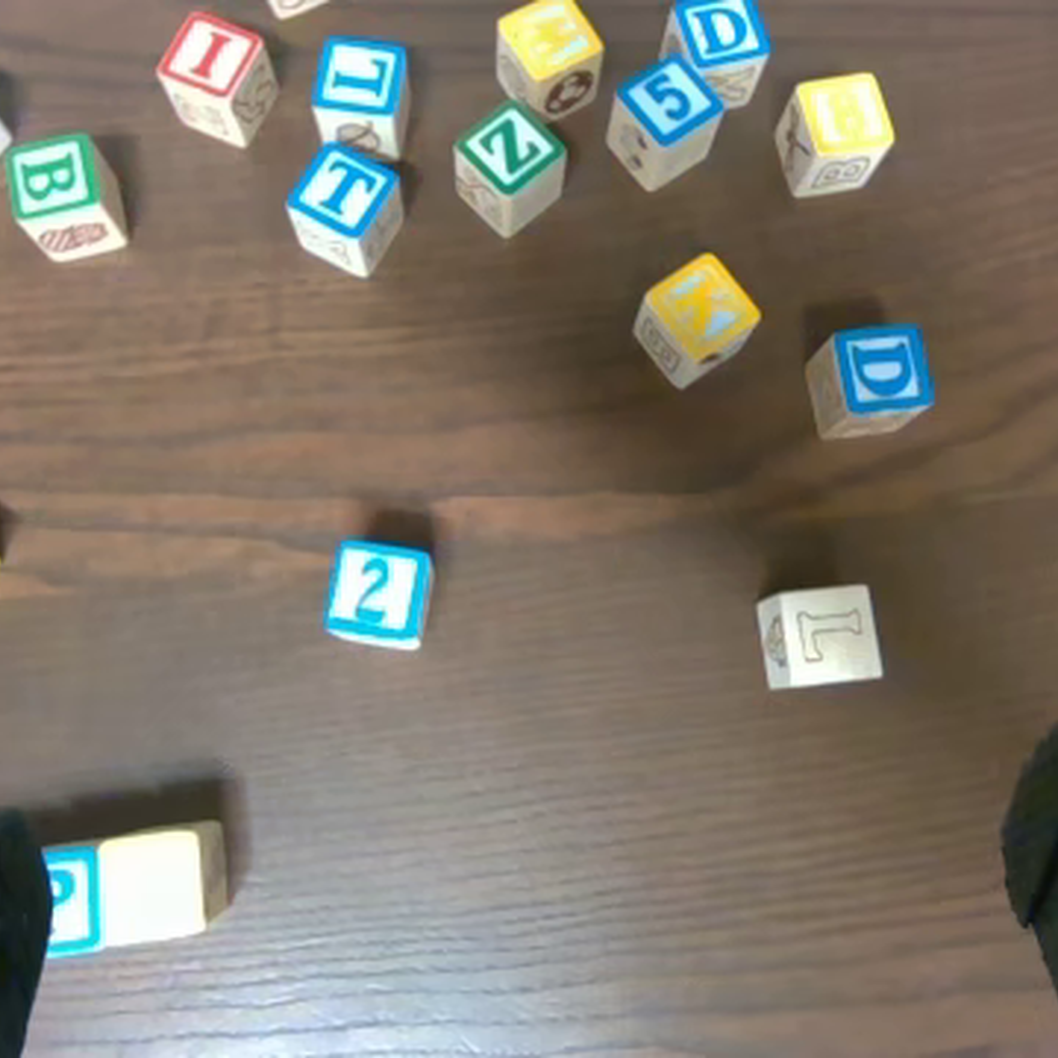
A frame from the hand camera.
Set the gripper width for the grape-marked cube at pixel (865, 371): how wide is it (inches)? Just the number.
1.6
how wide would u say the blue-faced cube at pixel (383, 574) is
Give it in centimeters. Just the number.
3.2
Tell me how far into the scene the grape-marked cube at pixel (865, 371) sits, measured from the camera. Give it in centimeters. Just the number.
32.1
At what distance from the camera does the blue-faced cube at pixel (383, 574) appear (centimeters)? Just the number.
30.6
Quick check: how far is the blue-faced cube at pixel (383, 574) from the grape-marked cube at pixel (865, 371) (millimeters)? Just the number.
175
